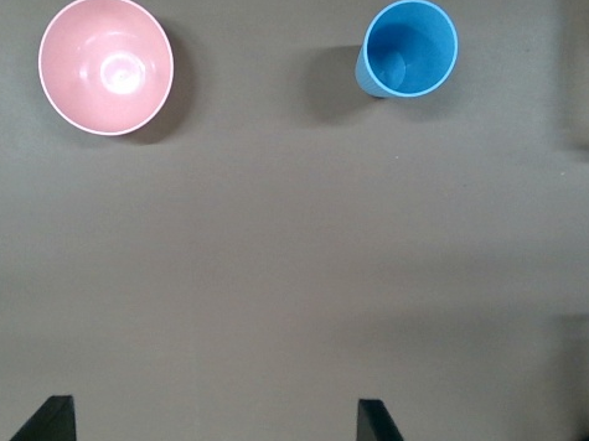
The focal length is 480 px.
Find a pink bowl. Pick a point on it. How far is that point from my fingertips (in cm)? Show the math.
Where the fingertips would meet: pixel (220, 409), depth: about 16.4 cm
Pink bowl: pixel (107, 68), depth: about 52.5 cm
Ahead = object depth - fingertip depth = 52.5 - 16.4 = 36.1 cm
Right of the fingertips: about -14.9 cm
Down from the fingertips: about -24.3 cm
Total distance = sqrt(ahead^2 + right^2 + down^2) = sqrt(36.1^2 + (-14.9)^2 + (-24.3)^2) = 46.0 cm
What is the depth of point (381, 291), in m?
0.56
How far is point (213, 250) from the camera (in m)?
0.56
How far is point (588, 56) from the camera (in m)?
0.52
